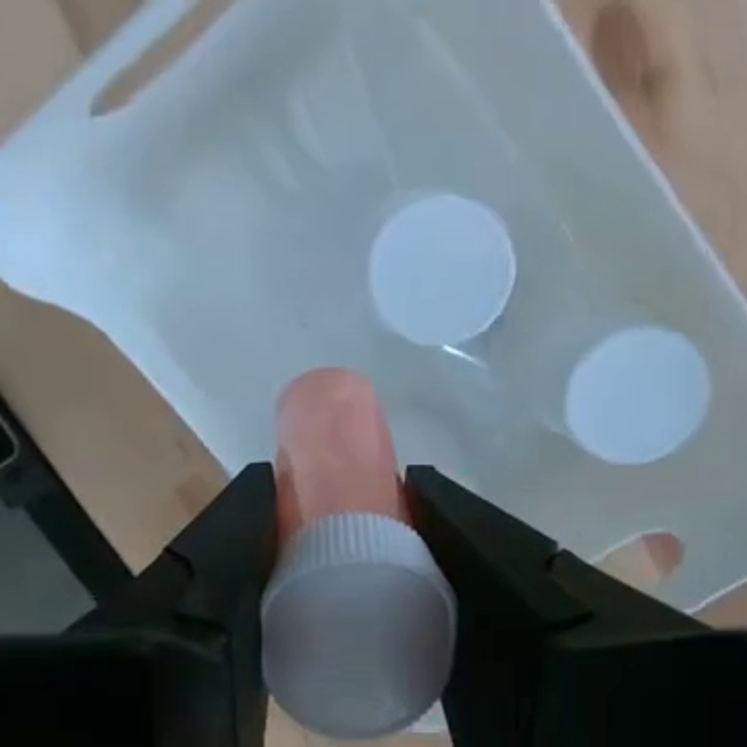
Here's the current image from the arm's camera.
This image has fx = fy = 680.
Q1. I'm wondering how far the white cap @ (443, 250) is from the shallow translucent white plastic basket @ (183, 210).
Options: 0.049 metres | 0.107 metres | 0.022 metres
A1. 0.107 metres

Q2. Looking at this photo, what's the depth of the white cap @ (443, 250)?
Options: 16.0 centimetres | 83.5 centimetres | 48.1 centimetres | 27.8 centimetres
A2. 16.0 centimetres

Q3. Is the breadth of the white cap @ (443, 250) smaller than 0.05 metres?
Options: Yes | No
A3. Yes

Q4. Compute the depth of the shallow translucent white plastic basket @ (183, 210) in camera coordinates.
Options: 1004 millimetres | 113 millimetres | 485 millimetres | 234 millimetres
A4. 234 millimetres

